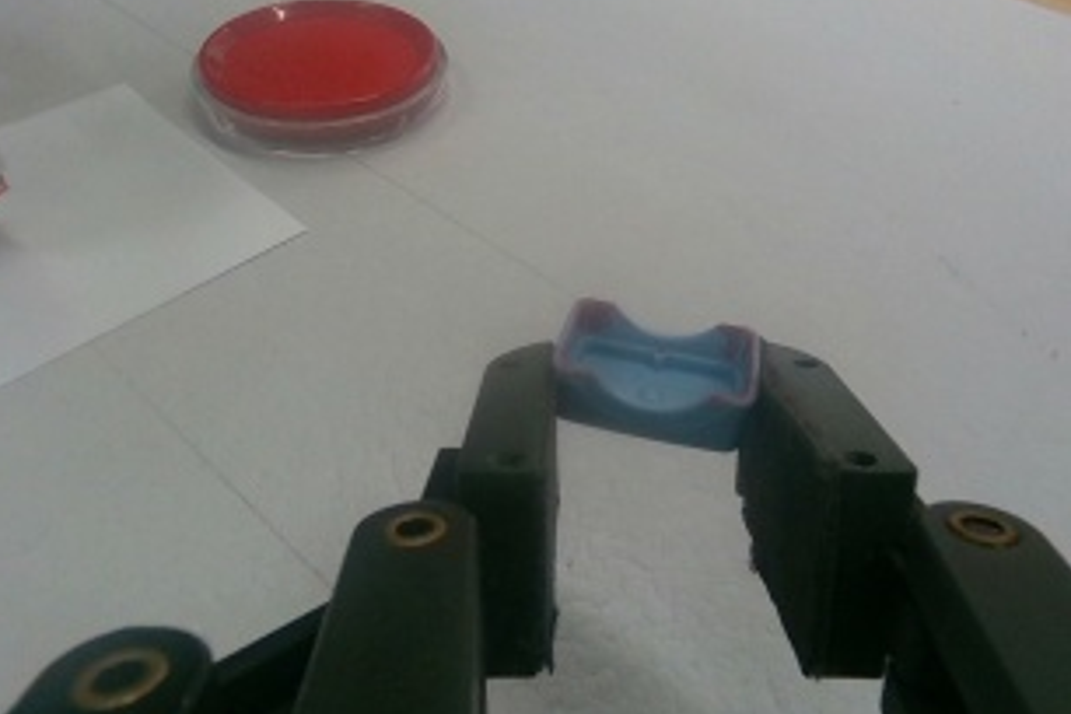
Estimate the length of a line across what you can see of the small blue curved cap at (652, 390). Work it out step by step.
True span ~ 1.1 cm
Opposite edges: (644, 434), (662, 337)
Span in the image = sqrt((662 - 644)**2 + (434 - 337)**2) = 99 px
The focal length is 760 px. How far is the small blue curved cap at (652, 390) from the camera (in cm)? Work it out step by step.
Distance from the camera = focal length * true span / span in the image = 760 * 1.1 / 99 = 8.4 cm
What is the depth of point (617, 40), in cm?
29.6
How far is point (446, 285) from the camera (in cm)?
19.9
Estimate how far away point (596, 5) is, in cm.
31.5
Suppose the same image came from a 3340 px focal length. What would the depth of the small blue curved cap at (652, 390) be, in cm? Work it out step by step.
Distance from the camera = focal length * true span / span in the image = 3340 * 1.1 / 99 = 37.1 cm
